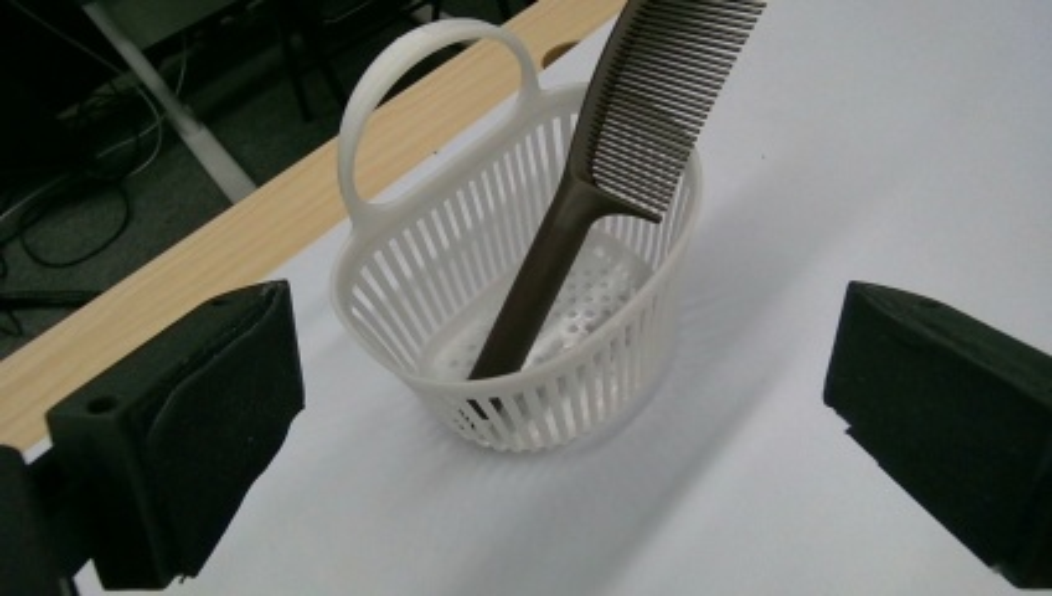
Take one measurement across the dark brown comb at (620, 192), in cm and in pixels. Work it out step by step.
True size: about 4.2 cm
Edges: (566, 167), (663, 212)
Size in the image = sqrt((663 - 566)^2 + (212 - 167)^2) = 107 px
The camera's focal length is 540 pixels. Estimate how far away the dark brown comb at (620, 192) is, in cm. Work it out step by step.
Distance from the camera = focal length * true size / size in the image = 540 * 4.2 / 107 = 21.2 cm
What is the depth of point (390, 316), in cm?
21.8
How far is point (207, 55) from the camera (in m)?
1.635
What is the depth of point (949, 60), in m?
0.334
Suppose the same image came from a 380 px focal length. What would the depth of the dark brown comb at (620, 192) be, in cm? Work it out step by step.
Distance from the camera = focal length * true size / size in the image = 380 * 4.2 / 107 = 14.9 cm
